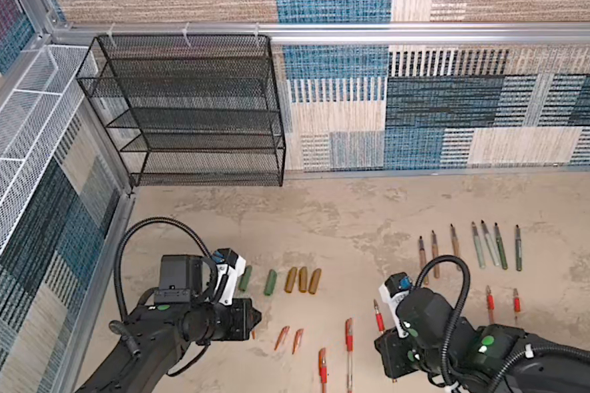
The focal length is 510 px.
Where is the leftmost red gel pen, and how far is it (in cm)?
(324, 371), 91.0 cm
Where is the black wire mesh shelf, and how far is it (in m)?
(181, 110), 1.112 m
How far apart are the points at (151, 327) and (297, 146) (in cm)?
67.6
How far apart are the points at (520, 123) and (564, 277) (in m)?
0.37
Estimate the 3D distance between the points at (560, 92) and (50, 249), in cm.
109.1
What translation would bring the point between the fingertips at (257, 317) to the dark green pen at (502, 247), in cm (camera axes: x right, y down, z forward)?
49.0, -11.4, 18.5
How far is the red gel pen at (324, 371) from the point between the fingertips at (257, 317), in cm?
15.5
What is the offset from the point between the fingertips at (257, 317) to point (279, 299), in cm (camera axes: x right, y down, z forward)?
2.3, -1.3, 12.3
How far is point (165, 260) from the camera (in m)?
0.71
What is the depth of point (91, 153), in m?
1.13
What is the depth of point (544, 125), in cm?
118.0
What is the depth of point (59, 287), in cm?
98.9
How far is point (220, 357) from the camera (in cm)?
94.1
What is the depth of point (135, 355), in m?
0.55
